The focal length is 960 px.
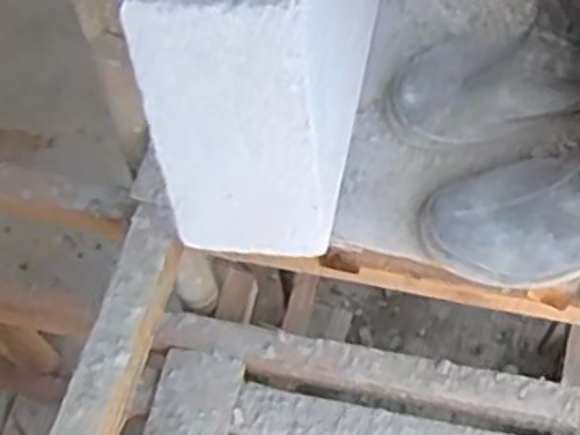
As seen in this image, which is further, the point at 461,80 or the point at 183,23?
the point at 461,80

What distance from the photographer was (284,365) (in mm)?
1227

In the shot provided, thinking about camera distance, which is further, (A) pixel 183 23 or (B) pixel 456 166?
(B) pixel 456 166

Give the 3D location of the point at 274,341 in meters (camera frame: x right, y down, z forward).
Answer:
(-0.019, 0.160, 1.237)

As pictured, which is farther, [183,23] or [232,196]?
[232,196]

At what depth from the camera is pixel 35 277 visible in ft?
6.582

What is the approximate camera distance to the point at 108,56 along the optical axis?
0.796 m

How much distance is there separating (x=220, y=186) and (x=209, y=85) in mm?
74

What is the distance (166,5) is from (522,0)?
0.537 m

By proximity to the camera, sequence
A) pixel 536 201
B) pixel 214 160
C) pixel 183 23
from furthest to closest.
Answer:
pixel 536 201
pixel 214 160
pixel 183 23

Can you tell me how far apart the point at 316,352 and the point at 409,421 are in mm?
147

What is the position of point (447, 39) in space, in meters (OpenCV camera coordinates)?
(0.152, -0.171, 0.923)

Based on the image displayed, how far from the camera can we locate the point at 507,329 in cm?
259.8

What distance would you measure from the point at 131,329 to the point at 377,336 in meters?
1.818

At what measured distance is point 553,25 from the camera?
2.506 ft

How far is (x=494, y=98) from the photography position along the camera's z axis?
0.827 metres

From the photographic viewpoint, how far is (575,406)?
1.184 meters

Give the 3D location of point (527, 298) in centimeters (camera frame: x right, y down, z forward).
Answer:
(22.4, 7.7, 89.1)

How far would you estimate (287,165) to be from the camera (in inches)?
22.48

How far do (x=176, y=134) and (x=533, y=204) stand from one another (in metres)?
0.348

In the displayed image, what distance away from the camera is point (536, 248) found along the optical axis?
0.794 m

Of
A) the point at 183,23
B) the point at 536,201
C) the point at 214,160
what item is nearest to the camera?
the point at 183,23

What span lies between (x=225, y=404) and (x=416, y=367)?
24.8 centimetres
